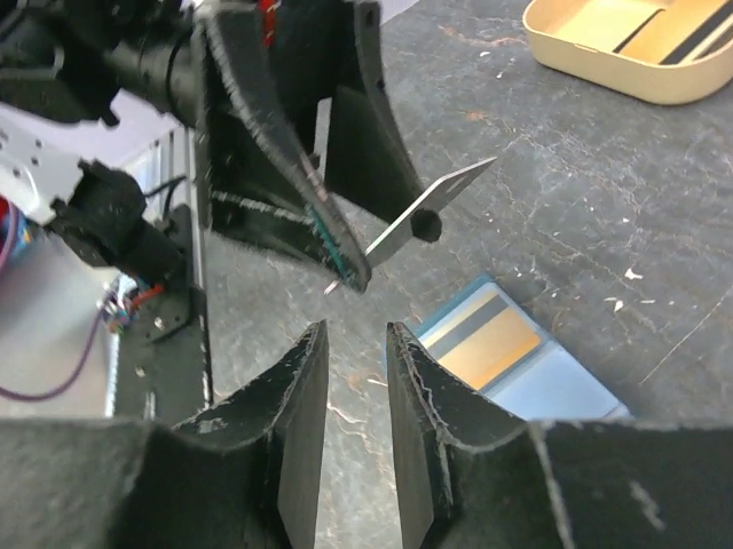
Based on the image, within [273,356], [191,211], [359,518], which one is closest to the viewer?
[359,518]

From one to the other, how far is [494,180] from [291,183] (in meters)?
0.274

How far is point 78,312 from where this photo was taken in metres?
0.621

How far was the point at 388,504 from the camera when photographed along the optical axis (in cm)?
32.8

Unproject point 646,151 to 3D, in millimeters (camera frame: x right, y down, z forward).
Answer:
(216, -95, 381)

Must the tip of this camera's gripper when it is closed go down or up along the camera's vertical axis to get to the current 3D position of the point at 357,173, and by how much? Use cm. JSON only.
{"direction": "up", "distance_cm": 7.1}

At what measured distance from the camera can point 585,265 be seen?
1.162 ft

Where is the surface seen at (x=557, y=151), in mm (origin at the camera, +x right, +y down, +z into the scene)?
(162, -104, 420)

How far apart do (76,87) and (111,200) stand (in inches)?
9.11

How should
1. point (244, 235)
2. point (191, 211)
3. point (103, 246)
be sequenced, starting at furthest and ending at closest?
1. point (191, 211)
2. point (103, 246)
3. point (244, 235)

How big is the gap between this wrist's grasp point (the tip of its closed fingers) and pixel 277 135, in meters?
0.091

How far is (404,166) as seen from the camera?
9.62 inches

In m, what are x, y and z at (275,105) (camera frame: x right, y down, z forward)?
(-0.036, -0.067, 0.196)

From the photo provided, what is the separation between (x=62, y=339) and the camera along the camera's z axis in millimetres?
606

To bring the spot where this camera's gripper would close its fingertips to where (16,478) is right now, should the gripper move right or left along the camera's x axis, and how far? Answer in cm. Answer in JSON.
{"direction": "left", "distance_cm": 1.9}

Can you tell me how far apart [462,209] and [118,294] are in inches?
16.77

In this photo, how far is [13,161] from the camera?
42.5 centimetres

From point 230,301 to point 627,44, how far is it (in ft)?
1.450

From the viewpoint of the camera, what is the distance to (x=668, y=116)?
1.277ft

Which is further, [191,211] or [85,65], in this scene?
[191,211]

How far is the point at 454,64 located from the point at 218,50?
1.406ft

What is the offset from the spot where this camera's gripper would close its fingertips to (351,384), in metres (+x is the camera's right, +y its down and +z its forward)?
(-0.009, 0.070, 0.241)

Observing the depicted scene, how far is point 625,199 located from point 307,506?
355 mm

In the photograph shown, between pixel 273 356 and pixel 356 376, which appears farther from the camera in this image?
pixel 273 356

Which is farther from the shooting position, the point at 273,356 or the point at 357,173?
the point at 273,356

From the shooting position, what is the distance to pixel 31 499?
0.030 metres

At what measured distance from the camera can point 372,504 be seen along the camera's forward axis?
0.332 metres
